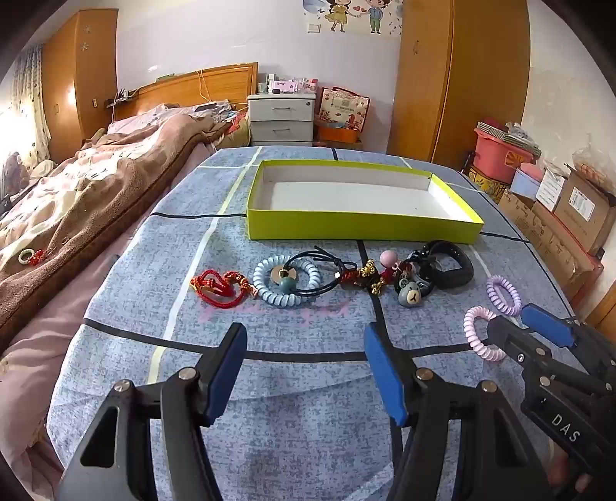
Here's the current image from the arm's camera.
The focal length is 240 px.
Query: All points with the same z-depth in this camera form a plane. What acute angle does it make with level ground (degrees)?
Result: 50°.
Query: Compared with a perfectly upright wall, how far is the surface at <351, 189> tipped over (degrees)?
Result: 89°.
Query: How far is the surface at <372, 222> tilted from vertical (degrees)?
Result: 1°.
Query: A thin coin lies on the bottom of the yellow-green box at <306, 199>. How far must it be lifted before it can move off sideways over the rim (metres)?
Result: 0.031m.
